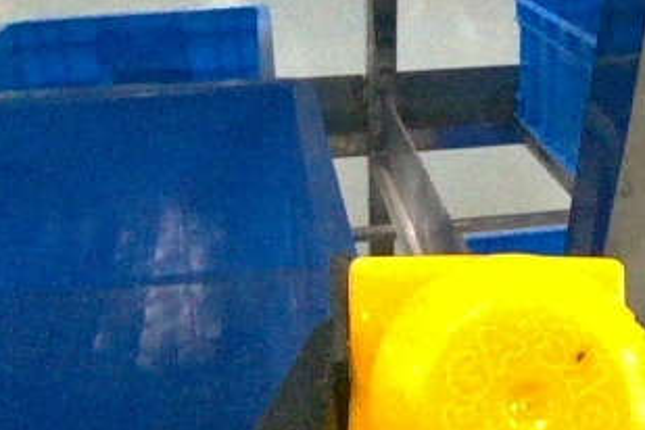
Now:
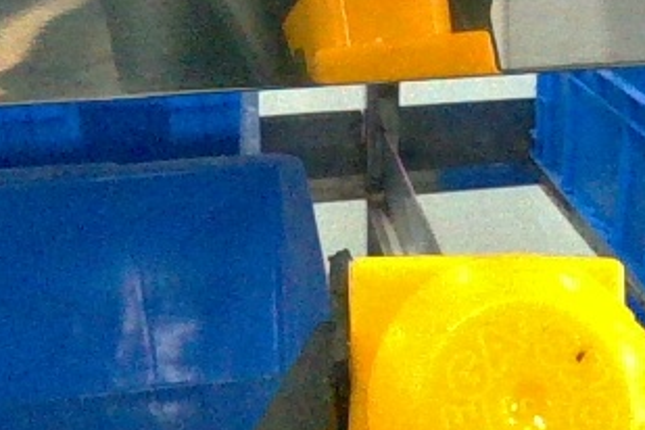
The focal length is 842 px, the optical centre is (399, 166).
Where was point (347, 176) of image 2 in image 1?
[350, 135]
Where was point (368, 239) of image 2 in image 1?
[370, 189]
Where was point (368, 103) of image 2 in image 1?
[368, 67]
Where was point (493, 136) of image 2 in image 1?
[482, 100]
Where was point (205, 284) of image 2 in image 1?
[229, 188]
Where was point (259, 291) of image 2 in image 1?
[274, 194]
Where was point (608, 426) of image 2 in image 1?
on the gripper
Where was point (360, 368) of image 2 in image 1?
on the gripper
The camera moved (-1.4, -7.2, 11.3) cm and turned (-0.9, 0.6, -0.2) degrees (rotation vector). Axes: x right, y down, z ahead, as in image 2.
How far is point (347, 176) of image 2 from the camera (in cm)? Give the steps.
In image 1: (350, 135)
Lens distortion: small
Corrected for the turn = (350, 135) rotated by (0.9, -0.6, 0.2) degrees = (341, 122)
Disparity in y = 122 - 176 = -54 px
Pixels from centre = 122 - 166 = -44 px
Depth = (focal length × move down - pixels from centre × move ahead) / disparity = (842 × (-7.2) - (-44) × 11.3) / (-54) = (-6062.4 - (-497.2)) / (-54) = -5565.2 / (-54) = 103.1 cm
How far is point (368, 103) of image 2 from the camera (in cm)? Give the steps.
In image 1: (368, 67)
Lens distortion: small
Corrected for the turn = (368, 67) rotated by (0.9, -0.6, 0.2) degrees = (359, 53)
Disparity in y = 53 - 103 = -50 px
Pixels from centre = 53 - 166 = -113 px
Depth = (focal length × move down - pixels from centre × move ahead) / disparity = (842 × (-7.2) - (-113) × 11.3) / (-50) = (-6062.4 - (-1276.9)) / (-50) = -4785.5 / (-50) = 95.7 cm
